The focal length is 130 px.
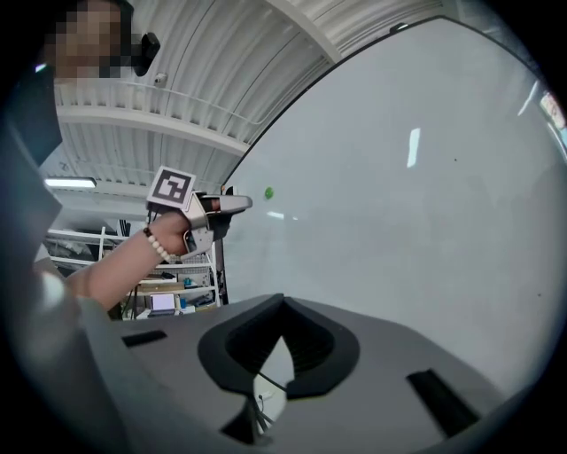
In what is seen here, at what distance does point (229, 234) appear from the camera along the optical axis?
57.5 centimetres

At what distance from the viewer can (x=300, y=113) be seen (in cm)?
31.8

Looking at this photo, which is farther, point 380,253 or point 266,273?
point 266,273

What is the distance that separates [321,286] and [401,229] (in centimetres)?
17.3

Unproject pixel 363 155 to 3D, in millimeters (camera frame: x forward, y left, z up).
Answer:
(201, -142, 125)

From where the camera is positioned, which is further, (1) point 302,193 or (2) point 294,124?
(2) point 294,124

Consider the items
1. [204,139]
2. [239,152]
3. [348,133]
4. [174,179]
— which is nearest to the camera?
[174,179]

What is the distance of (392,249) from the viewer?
0.165m

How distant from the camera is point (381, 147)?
0.178 meters

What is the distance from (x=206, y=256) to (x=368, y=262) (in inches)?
124.34

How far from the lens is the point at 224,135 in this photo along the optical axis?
1.545 meters

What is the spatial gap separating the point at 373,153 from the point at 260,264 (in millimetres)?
385

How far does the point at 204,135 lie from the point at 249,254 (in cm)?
176.4

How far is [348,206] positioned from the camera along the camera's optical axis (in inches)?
8.63

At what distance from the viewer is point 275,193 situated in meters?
0.363

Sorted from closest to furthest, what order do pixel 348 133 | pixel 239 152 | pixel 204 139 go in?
1. pixel 348 133
2. pixel 204 139
3. pixel 239 152

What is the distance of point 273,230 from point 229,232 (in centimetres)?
31.1

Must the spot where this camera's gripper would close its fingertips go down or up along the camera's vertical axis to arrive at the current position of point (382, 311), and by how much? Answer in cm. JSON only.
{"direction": "down", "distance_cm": 8.2}

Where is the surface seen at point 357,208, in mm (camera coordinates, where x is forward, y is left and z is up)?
(208, -125, 29)

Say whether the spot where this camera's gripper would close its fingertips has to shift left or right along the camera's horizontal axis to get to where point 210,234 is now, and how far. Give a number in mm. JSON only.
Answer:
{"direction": "left", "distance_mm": 125}

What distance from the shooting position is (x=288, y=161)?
337 mm

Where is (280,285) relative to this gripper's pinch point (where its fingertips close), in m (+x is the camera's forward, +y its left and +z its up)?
(0.216, 0.000, -0.096)

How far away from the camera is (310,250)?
26.9 cm

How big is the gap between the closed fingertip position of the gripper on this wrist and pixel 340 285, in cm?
16.4

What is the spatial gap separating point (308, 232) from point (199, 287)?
2.575 meters

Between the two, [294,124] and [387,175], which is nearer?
[387,175]

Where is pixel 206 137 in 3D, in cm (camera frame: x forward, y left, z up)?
(136.5, 95.5, 110.4)
